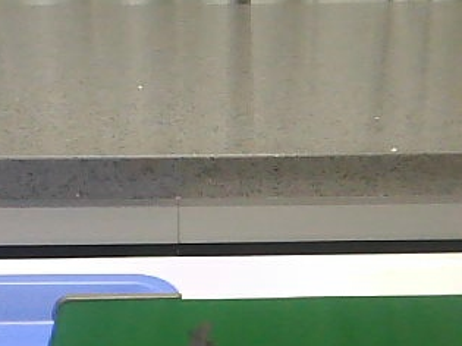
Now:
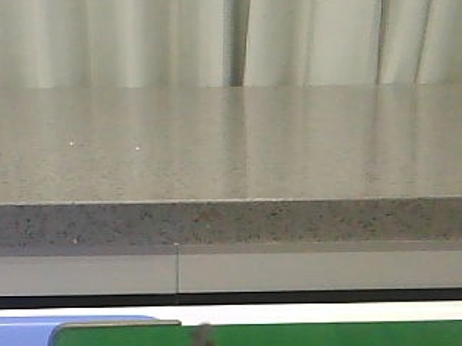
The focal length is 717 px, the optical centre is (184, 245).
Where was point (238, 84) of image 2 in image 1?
[245, 1]
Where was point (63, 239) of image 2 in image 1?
[66, 192]
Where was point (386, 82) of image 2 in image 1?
[399, 0]
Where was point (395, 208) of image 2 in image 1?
[399, 164]
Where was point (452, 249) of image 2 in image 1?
[454, 203]
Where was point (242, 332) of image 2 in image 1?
[241, 305]
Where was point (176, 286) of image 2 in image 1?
[177, 237]
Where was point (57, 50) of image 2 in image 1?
out of view
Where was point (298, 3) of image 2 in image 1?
out of view
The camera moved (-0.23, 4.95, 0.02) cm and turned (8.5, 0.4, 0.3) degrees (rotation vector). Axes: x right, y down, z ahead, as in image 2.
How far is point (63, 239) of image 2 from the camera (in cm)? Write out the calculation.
Same point in image 1: (66, 192)
Lens distortion: small
Corrected for the turn = (66, 192) rotated by (-8.5, -0.4, -0.3) degrees = (61, 299)
Parallax in y = 299 - 239 = 60 px
Pixels from centre = 299 - 245 = 54 px
Depth = (focal length × move down - pixels from centre × move ahead) / parallax = (717 × 4.95 - 54 × 0.02) / 60 = (3549.15 - 1.08) / 60 = 3548.07 / 60 = 59.1 cm
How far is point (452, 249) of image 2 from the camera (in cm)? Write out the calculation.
Same point in image 1: (454, 203)
Lens distortion: small
Corrected for the turn = (454, 203) rotated by (-8.5, -0.4, -0.3) degrees = (449, 308)
Parallax in y = 308 - 249 = 59 px
Pixels from centre = 308 - 245 = 63 px
Depth = (focal length × move down - pixels from centre × move ahead) / parallax = (717 × 4.95 - 63 × 0.02) / 59 = (3549.15 - 1.26) / 59 = 3547.89 / 59 = 60.1 cm
